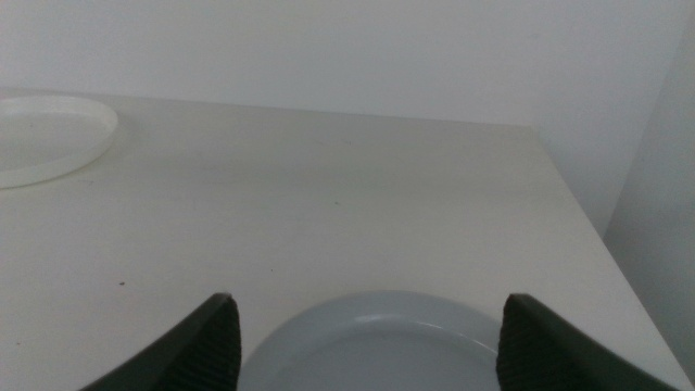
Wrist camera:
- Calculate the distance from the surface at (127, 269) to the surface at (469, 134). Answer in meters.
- Just about 0.424 m.
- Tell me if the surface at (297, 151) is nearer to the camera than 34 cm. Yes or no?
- no
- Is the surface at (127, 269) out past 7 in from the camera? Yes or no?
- yes
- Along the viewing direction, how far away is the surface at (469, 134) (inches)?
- About 24.0 in.
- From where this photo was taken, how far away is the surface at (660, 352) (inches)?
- 12.3 in.
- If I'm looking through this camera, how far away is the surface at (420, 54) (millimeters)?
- Close to 598 mm.
